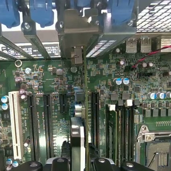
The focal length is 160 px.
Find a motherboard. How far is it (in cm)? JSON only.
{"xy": [50, 77], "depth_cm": 20.5}
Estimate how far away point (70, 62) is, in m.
0.204
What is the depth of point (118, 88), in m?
0.209
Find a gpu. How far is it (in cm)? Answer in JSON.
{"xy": [77, 133], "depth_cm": 13.2}
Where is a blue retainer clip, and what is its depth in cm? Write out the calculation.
Pixel: (41, 10)
Edges: (30, 13), (53, 13)
Apparent size = 53 - 30 = 23 px
Physical size: about 1.2 cm
Distance = focal length * physical size / apparent size = 160 * 1.2 / 23 = 8.3 cm
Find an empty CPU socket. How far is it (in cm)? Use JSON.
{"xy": [161, 153], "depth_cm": 22.0}
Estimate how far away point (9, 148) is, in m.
0.211
